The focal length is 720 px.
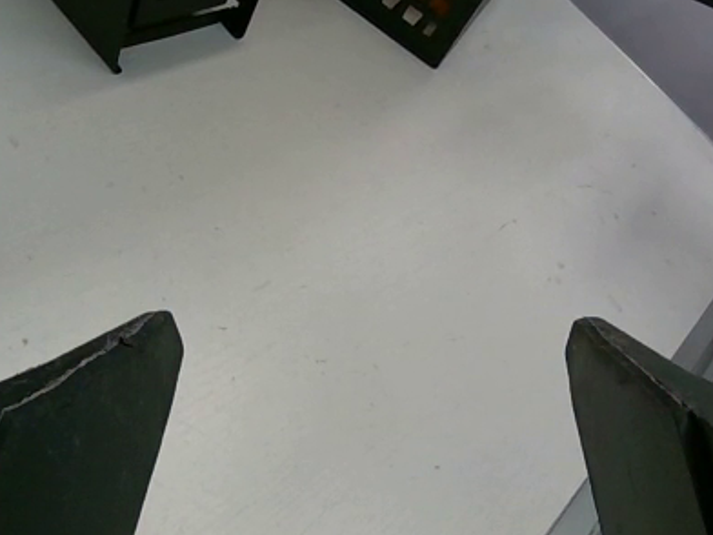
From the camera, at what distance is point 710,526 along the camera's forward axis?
0.08 m

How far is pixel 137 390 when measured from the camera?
13.2 cm

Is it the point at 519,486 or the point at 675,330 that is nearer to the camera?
the point at 519,486

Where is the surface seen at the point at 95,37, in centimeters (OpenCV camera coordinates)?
(-15.9, -14.1, 44.0)

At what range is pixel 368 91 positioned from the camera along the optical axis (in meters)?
0.54

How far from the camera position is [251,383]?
14.80 inches

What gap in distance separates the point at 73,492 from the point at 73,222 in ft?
0.98

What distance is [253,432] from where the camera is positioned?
1.189 ft

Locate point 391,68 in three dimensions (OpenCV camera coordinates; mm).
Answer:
(29, -159, 566)

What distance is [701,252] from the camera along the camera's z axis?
2.018 feet

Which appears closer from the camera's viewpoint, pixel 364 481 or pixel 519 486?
pixel 364 481

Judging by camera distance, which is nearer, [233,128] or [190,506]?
[190,506]

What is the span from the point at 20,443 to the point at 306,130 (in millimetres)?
412

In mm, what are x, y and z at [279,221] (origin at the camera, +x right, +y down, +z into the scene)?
(-47, -28, 439)

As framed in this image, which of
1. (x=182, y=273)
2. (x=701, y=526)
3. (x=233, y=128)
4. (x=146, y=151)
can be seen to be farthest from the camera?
(x=233, y=128)

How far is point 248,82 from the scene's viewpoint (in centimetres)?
49.0

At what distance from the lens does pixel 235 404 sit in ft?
1.20

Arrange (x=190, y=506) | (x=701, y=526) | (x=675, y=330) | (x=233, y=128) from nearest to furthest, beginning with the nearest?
(x=701, y=526), (x=190, y=506), (x=233, y=128), (x=675, y=330)

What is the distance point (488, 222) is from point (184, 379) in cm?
25.5

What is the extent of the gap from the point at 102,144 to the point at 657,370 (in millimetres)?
373

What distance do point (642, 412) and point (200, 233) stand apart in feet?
1.10

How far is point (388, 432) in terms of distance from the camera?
1.290ft

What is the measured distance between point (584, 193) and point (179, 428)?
1.281 ft
